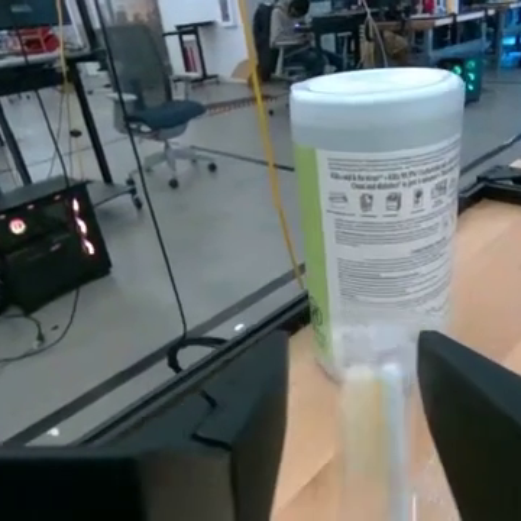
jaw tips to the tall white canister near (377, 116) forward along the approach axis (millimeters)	164
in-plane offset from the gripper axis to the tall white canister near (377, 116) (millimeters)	26 right, 45 up
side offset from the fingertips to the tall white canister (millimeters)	26 right
